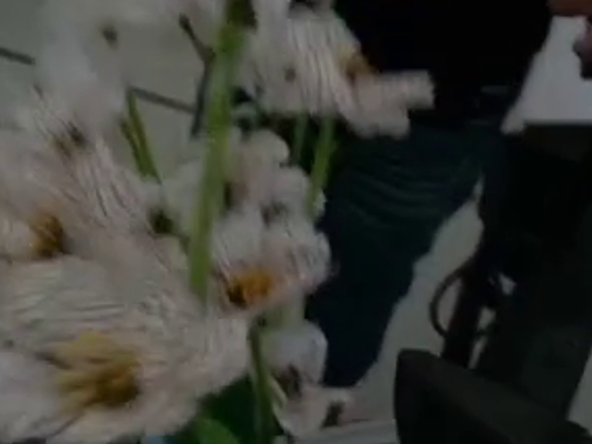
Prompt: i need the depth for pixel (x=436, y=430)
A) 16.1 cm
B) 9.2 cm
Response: B

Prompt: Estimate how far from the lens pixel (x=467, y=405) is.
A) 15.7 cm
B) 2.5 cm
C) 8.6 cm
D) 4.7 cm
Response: C

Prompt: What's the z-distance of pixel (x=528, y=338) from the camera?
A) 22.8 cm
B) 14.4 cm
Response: A

